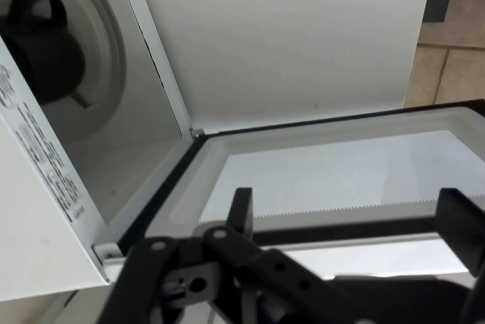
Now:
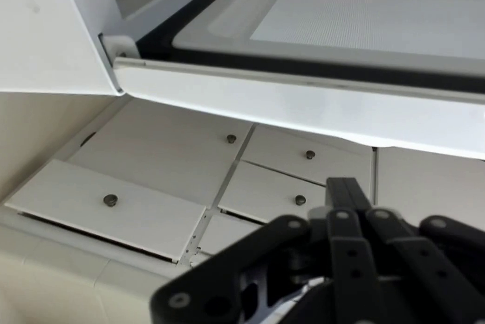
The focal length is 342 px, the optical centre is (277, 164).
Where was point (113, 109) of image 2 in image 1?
hidden
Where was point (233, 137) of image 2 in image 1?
hidden
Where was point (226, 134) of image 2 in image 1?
hidden
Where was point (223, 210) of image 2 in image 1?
out of view
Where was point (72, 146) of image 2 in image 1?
[54, 311]
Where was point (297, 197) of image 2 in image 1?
hidden
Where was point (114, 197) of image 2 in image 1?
out of view
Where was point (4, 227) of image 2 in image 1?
out of view
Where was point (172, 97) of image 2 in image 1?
hidden
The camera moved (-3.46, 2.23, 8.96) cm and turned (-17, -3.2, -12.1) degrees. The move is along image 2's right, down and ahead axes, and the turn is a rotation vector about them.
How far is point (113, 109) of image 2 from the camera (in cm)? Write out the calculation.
In image 1: hidden, so can't triangulate
Depth ~ 94.1 cm
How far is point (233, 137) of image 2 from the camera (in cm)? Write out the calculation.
In image 1: hidden, so can't triangulate
Depth ~ 98.0 cm
